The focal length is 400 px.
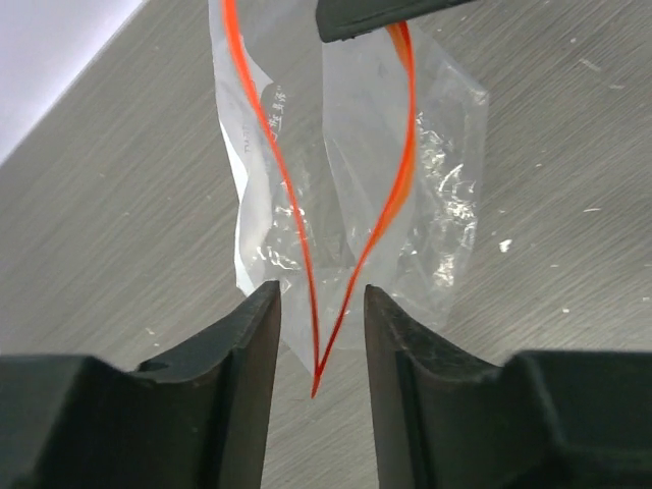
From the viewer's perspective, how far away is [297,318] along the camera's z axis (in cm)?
36.8

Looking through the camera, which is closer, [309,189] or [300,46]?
[309,189]

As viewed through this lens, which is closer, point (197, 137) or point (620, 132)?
point (620, 132)

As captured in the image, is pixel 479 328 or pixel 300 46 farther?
pixel 300 46

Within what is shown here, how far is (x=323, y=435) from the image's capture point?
1.138 ft

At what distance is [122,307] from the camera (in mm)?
457

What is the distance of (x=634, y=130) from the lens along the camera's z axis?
287mm

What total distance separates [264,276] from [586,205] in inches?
10.90

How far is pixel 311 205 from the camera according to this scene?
14.93 inches

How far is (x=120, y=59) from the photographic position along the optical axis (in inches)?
20.41

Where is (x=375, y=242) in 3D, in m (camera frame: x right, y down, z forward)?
(0.043, -0.003, 0.350)

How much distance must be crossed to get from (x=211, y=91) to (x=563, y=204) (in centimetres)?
37.2

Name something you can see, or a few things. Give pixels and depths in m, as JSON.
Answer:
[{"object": "zipper", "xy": [273, 143], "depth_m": 0.403}]

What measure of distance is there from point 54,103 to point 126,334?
362 millimetres

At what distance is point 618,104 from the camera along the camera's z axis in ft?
0.962

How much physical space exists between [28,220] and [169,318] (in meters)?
0.295

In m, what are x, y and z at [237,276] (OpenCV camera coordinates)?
(-0.088, 0.030, 0.397)

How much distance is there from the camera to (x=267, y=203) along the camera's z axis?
1.302ft
